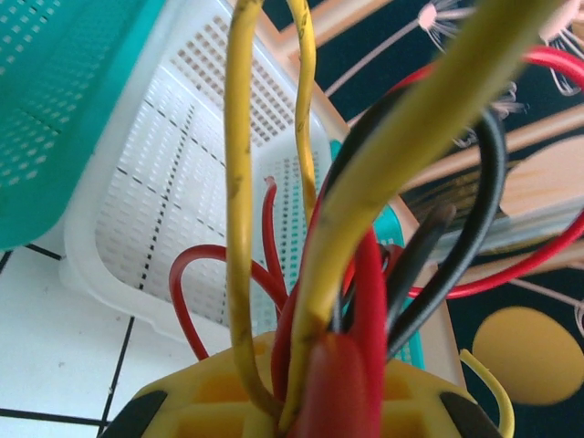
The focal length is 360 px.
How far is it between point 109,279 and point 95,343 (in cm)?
11.7

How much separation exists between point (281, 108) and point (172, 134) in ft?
0.501

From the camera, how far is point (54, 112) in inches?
8.66

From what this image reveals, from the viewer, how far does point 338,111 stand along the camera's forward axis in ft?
1.868

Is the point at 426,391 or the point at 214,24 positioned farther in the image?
the point at 214,24

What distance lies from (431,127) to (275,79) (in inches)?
17.34

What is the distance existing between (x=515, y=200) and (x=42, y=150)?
0.806 m

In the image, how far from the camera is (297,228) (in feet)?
1.429

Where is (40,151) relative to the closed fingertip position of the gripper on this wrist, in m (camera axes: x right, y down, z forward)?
(-0.137, -0.072, 0.100)

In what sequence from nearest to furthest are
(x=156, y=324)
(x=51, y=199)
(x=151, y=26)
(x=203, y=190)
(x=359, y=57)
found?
(x=51, y=199)
(x=156, y=324)
(x=151, y=26)
(x=203, y=190)
(x=359, y=57)

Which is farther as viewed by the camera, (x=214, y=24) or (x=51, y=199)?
(x=214, y=24)

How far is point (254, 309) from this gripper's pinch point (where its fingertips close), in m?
0.315

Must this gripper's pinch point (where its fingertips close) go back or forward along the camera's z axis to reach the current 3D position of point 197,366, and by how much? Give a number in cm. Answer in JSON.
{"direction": "back", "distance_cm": 2.0}

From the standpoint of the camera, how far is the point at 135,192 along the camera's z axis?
1.091 feet

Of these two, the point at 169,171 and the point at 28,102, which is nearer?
the point at 28,102

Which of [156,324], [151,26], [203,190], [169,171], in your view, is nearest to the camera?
[156,324]

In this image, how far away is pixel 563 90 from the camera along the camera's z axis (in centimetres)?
52.6

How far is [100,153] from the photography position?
7.80 inches

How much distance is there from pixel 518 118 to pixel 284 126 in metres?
0.379

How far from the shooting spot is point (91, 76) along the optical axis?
228 millimetres

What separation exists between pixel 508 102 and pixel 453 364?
0.517 metres

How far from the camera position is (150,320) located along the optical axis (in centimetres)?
19.4

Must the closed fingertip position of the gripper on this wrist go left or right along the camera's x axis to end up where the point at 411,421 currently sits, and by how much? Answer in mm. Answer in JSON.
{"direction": "right", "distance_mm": 18}

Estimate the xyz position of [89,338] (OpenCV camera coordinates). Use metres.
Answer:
(-0.147, 0.086, 0.263)

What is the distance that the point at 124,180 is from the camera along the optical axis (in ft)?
1.070

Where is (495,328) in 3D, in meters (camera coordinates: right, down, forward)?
(0.419, 0.220, 0.730)

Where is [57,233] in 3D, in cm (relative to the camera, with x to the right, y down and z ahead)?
(-17.2, 0.9, 26.6)
